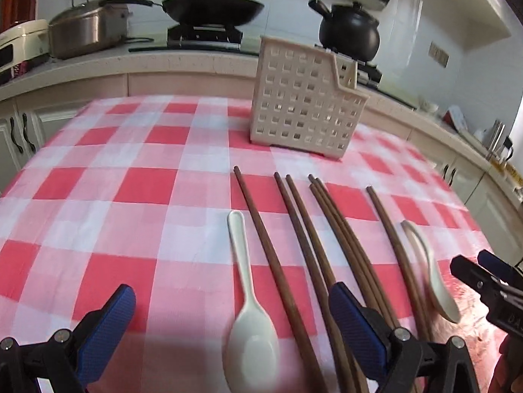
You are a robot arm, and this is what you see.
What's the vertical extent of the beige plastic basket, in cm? 13.7
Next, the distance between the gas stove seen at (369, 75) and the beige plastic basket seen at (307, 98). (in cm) 55.5
